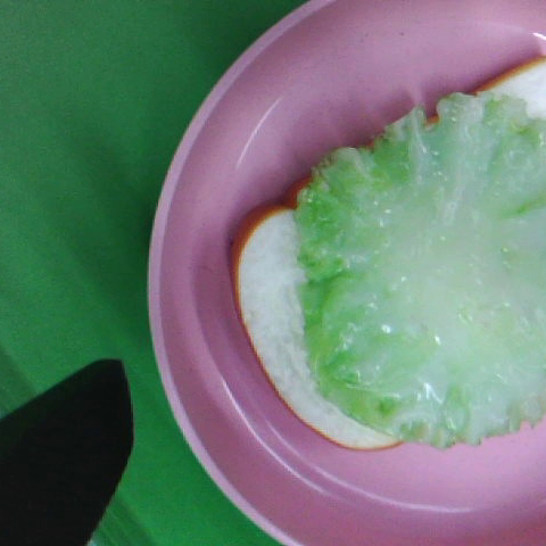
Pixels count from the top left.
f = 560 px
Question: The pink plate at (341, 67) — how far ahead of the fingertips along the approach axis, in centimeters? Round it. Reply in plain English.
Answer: In the gripper's forward direction, the gap from the tips to the pink plate measures 9 cm.

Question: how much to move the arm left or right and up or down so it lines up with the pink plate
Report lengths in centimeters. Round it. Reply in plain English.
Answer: Pointing the fingers straight at the pink plate calls for a shift of 0 cm to the left and 6 cm up.

